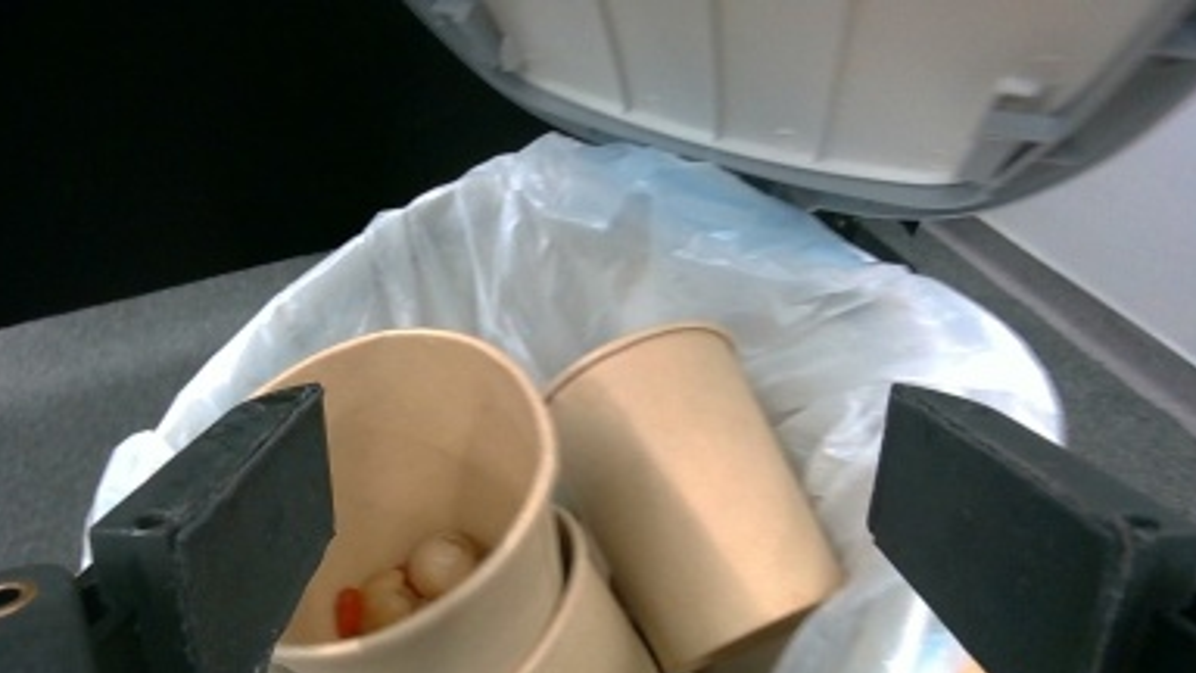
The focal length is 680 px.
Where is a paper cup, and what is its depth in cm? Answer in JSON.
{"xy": [692, 509], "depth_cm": 17.1}
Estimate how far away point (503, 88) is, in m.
0.243
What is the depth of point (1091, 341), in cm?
136.2
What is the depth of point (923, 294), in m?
0.198
